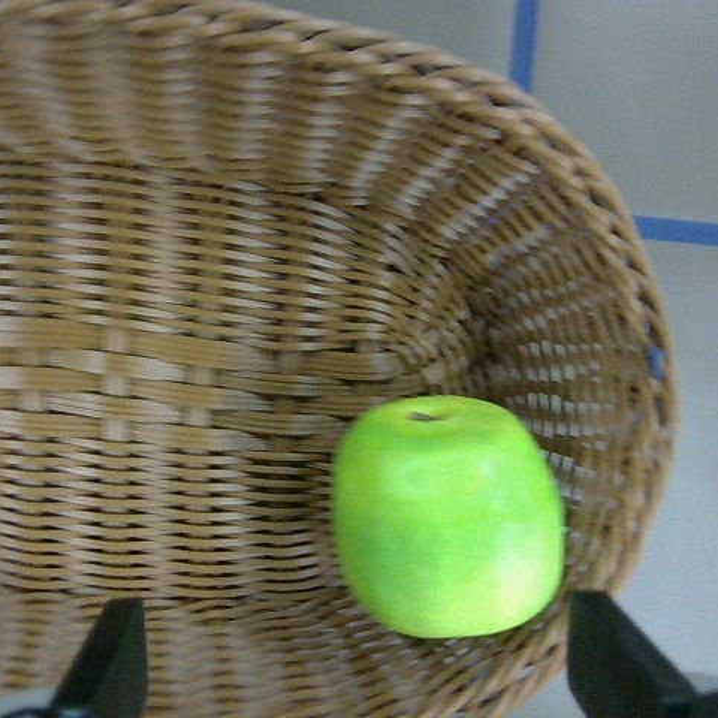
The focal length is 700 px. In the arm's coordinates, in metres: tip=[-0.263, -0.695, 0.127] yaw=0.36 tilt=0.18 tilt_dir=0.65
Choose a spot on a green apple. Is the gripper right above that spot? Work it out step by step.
Green apple: at (449, 507)
Where the gripper would land: (278, 487)
Error right in the picture ≈ 0.045 m
Error up in the picture ≈ 0.006 m, ignoring height (the point only appears below the landing spot because of the viewpoint)
Picture right, in the arm's axes = (cos(yaw), sin(yaw)) = (cos(0.36), sin(0.36)) = (0.936, 0.352)
Picture up, in the arm's axes = (-sin(yaw), cos(yaw)) = (-0.352, 0.936)
Move = error right × picture right + error up × picture up = 0.045 × (0.936, 0.352) + 0.006 × (-0.352, 0.936) = (0.040, 0.021) m
Target = tip + move = (-0.263, -0.695) + (0.040, 0.021) = (-0.223, -0.674) m
Length of the move = √(0.040² + 0.021²) = 0.045 m
Lined up (within 0.02 m)? 0.045 ≥ 0.02, so no
